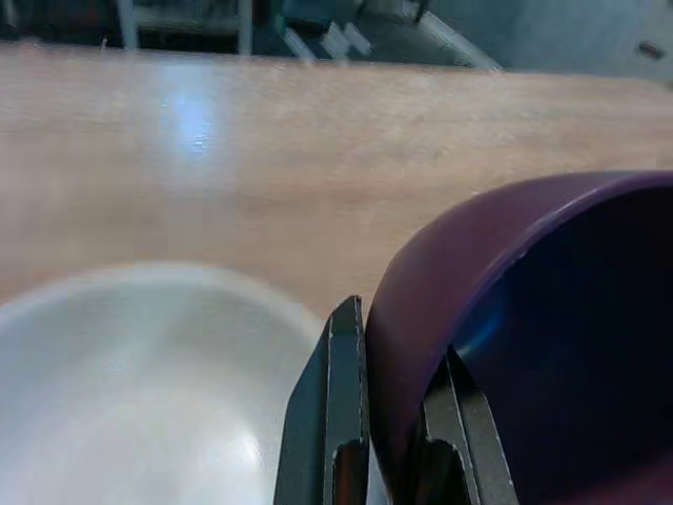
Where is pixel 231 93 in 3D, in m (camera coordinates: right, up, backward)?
(-0.095, 0.140, -0.377)

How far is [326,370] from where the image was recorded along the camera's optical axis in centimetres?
7.2

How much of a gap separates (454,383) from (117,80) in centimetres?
38.6

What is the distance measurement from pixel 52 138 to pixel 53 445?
0.712 feet

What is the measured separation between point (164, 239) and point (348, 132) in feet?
0.632

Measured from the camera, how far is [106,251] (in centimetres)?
23.6

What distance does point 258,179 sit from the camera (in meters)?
0.306

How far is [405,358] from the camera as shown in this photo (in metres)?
0.066

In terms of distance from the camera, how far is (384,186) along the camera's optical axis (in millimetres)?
333

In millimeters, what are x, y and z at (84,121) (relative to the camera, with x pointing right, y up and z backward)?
(-186, 95, -310)

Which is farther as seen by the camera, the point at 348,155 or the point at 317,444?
the point at 348,155

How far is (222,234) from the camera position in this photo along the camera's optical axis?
26.2cm

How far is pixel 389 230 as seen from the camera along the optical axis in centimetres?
29.7

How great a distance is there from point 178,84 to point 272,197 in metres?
0.159

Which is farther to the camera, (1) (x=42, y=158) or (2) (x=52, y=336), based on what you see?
(1) (x=42, y=158)

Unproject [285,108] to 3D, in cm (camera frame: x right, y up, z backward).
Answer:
(-4.8, 12.6, -37.9)

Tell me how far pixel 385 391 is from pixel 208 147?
0.951 ft

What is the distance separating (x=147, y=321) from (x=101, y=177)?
0.469 feet

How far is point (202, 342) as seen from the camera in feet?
0.611

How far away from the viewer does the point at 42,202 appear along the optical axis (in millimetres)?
251

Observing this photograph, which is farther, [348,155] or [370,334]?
[348,155]

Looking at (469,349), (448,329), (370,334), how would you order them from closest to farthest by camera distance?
(448,329) < (370,334) < (469,349)

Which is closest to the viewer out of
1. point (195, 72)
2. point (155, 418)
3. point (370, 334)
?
point (370, 334)
